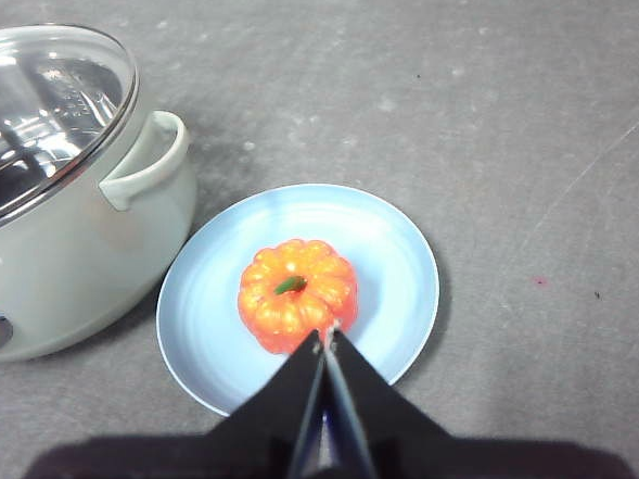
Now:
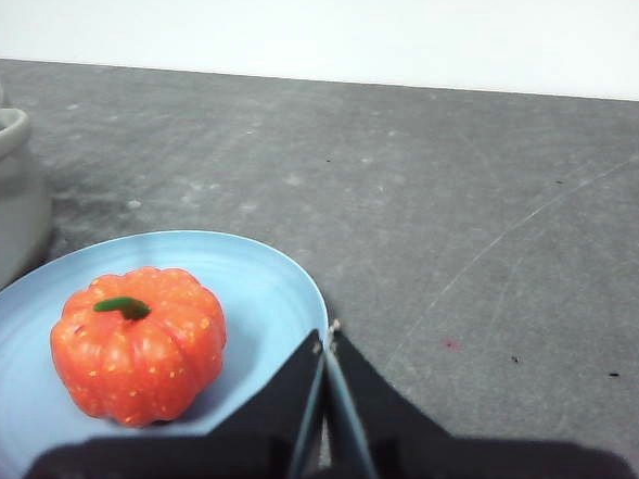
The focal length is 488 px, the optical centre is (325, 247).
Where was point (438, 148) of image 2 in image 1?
[533, 48]
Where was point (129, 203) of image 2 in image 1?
[245, 145]
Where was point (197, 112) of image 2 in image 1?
[280, 20]
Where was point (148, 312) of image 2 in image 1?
[305, 284]
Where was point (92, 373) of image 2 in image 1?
[276, 332]
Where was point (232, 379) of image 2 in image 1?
[364, 319]
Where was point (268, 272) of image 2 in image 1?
[379, 219]
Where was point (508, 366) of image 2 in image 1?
[590, 301]
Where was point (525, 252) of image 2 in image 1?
[616, 180]
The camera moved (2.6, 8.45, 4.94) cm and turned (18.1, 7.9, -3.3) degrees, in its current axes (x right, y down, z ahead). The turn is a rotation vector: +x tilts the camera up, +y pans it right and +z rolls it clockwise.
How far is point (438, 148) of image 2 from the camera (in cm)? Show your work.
In image 1: (533, 48)
Lens distortion: small
Without the rotation = (533, 48) rotated by (-18.1, -7.9, 3.3) degrees = (452, 226)
Disparity in y = 226 − 148 = 78 px
Pixels from centre = 226 − 247 = -21 px
Depth = (focal length × move down − pixels from centre × move ahead) / disparity = (488 × 8.45 − (-21) × 4.94) / 78 = (4123.6 − (-103.74)) / 78 = 4227.34 / 78 = 54.2 cm
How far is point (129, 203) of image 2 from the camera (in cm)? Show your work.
In image 1: (245, 145)
Lens distortion: small
Without the rotation = (245, 145) rotated by (-18.1, -7.9, 3.3) degrees = (177, 294)
Disparity in y = 294 − 203 = 91 px
Pixels from centre = 294 − 247 = 47 px
Depth = (focal length × move down − pixels from centre × move ahead) / disparity = (488 × 8.45 − 47 × 4.94) / 91 = (4123.6 − 232.18) / 91 = 3891.42 / 91 = 42.8 cm
